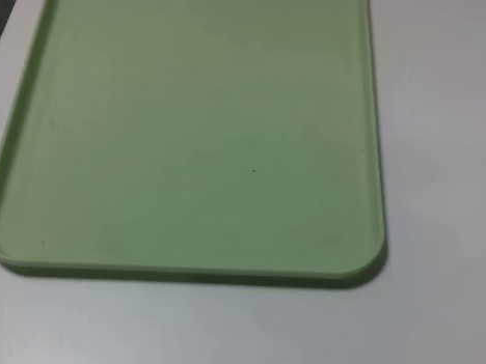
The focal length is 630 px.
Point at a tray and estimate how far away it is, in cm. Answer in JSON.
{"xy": [192, 139], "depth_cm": 44.8}
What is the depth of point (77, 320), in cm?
37.6
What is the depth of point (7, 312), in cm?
38.0
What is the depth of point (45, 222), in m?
0.412
